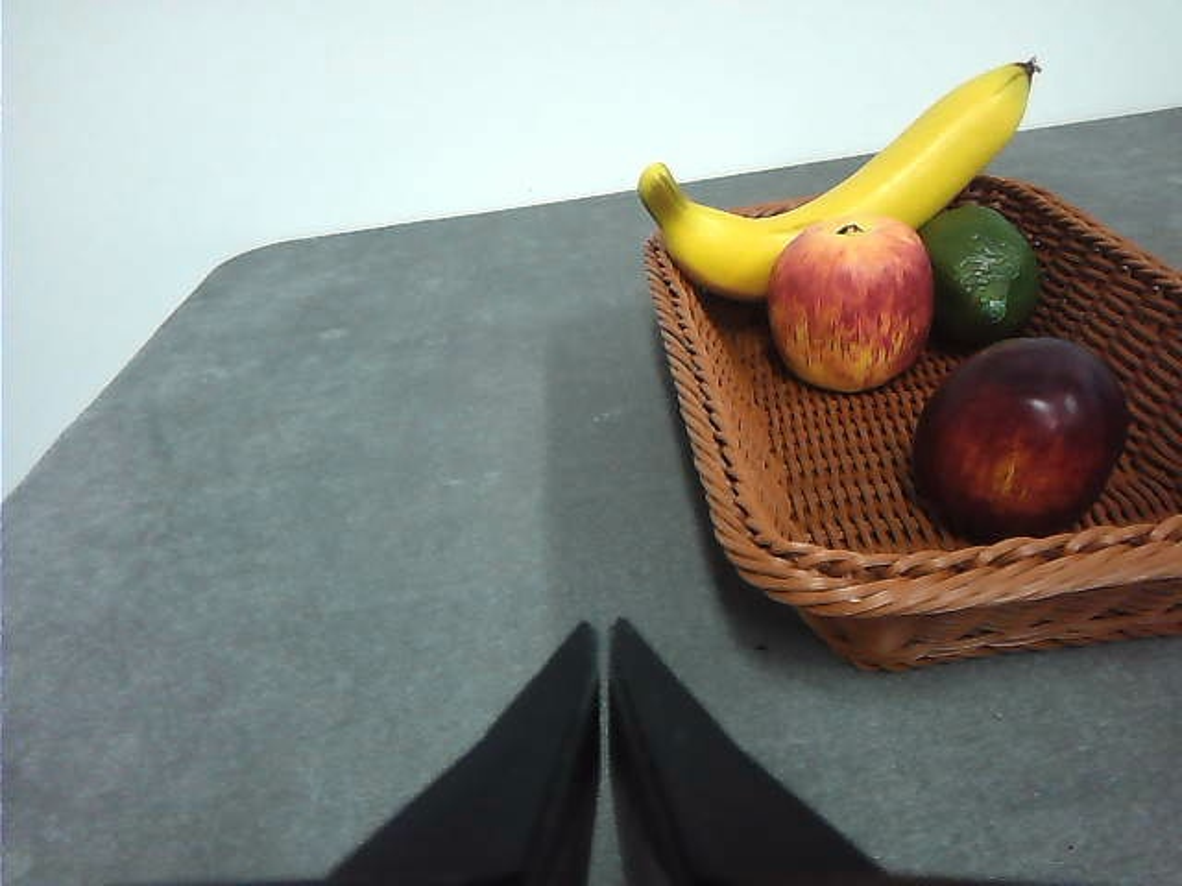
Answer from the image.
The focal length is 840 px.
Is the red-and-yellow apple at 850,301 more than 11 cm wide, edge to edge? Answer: no
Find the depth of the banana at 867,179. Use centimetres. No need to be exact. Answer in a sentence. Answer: The camera is 41 cm from the banana at 867,179.
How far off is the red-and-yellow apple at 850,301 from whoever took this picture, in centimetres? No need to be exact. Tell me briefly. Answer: Somewhere near 34 cm.
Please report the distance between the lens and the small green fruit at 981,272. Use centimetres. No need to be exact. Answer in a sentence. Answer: The camera is 36 cm from the small green fruit at 981,272.
